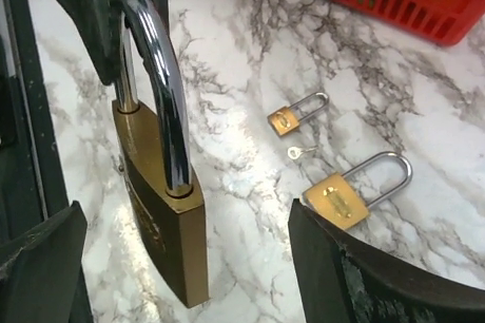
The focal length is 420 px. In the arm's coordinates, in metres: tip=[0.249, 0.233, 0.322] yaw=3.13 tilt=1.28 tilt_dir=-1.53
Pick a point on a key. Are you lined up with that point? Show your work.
Key: pixel (295, 152)
Going straight down, the gripper lands at: (242, 296)
Error right in the image ≈ 0.068 m
Error up in the image ≈ 0.156 m
Image right, in the arm's axes = (cos(yaw), sin(yaw)) = (cos(3.13), sin(3.13)) = (-1.000, 0.012)
Image up, in the arm's axes = (-sin(yaw), cos(yaw)) = (-0.012, -1.000)
Move = error right × image right + error up × image up = 0.068 × (-1.000, 0.012) + 0.156 × (-0.012, -1.000) = (-0.070, -0.155) m
Target = tip + move = (0.249, 0.233) + (-0.070, -0.155) = (0.179, 0.078) m
Length of the move = √((-0.070)² + (-0.155)²) = 0.170 m
Lined up (within 0.02 m)? 0.170 ≥ 0.02, so no
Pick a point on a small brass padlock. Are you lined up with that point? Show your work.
Small brass padlock: pixel (283, 120)
Going straight down, the gripper lands at: (242, 296)
Error right in the image ≈ 0.057 m
Error up in the image ≈ 0.193 m
Image right, in the arm's axes = (cos(yaw), sin(yaw)) = (cos(3.13), sin(3.13)) = (-1.000, 0.012)
Image up, in the arm's axes = (-sin(yaw), cos(yaw)) = (-0.012, -1.000)
Move = error right × image right + error up × image up = 0.057 × (-1.000, 0.012) + 0.193 × (-0.012, -1.000) = (-0.059, -0.192) m
Target = tip + move = (0.249, 0.233) + (-0.059, -0.192) = (0.190, 0.041) m
Length of the move = √((-0.059)² + (-0.192)²) = 0.201 m
Lined up (within 0.02 m)? 0.201 ≥ 0.02, so no
